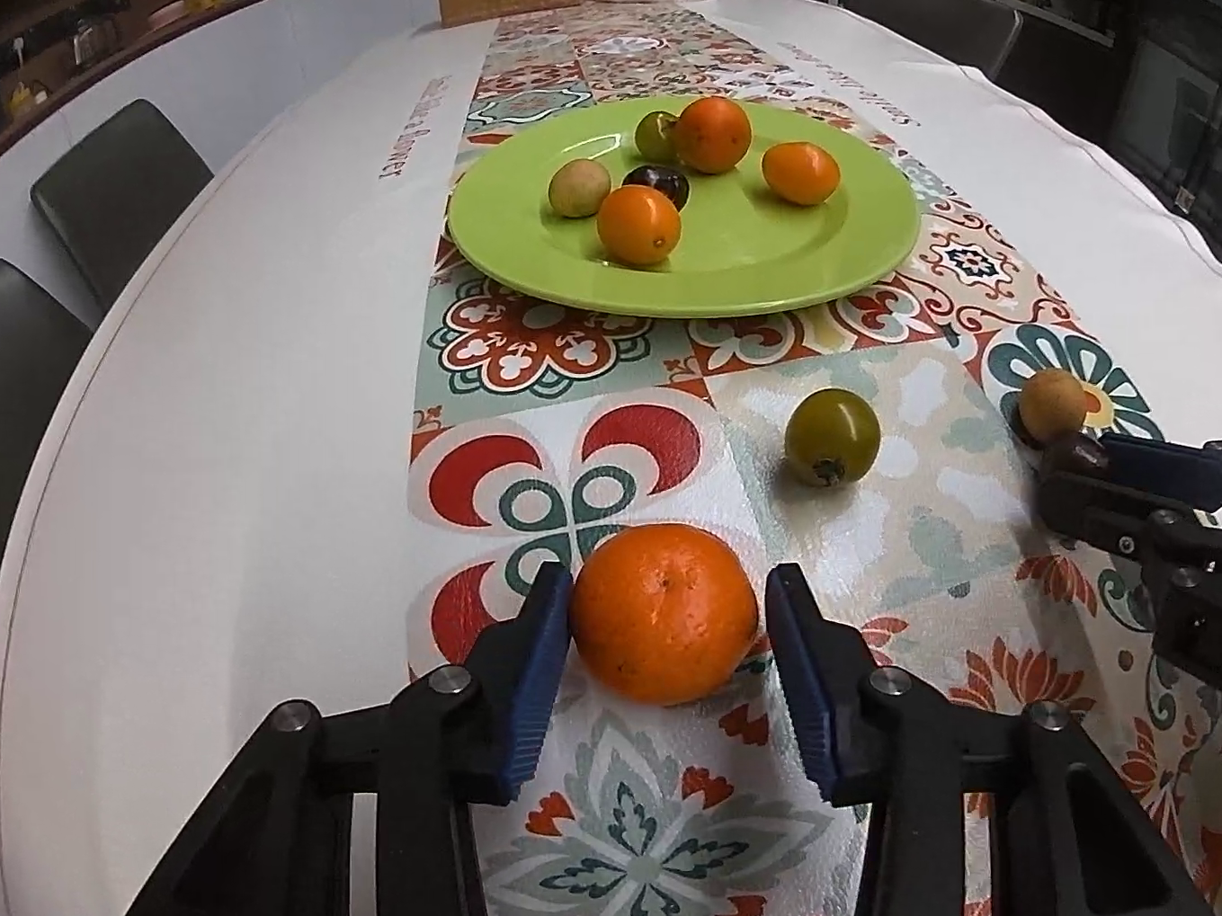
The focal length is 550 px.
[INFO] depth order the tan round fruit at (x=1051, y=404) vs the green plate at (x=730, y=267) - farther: the green plate
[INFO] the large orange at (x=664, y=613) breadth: 0.039 metres
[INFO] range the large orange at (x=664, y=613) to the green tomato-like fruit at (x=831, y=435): 0.066 metres
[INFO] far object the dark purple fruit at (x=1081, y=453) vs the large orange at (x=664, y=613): the dark purple fruit
